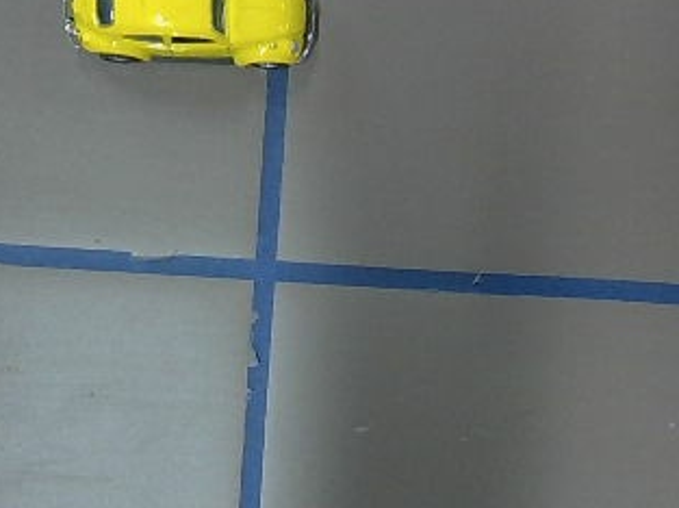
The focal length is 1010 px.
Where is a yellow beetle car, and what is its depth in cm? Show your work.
Location: (133, 7)
Endpoints: (63, 5), (315, 13)
Apparent span = √((315 - 63)² + (13 - 5)²) = 252 px
Real span ≈ 11.4 cm
Distance from the camera = focal length × real span / apparent span = 1010 × 11.4 / 252 = 45.7 cm
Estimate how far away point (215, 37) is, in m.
0.445
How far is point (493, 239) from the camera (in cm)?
48.4
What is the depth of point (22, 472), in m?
0.486
